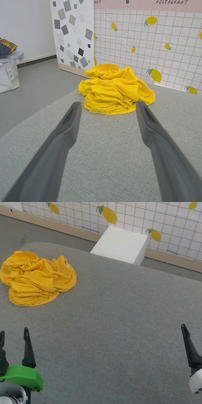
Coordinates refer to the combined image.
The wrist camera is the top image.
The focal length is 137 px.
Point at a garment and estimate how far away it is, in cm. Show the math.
Location: (115, 89)
Edge pixels: (84, 100), (140, 79)
Size in pixels = √((140 − 84)² + (100 − 79)²) = 60 px
Actual size ≈ 15.8 cm
Distance = focal length × actual size ÷ size in pixels = 137 × 15.8 ÷ 60 = 36.1 cm
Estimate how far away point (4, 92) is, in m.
1.17
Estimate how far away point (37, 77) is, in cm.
144.1
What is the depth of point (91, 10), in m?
1.06
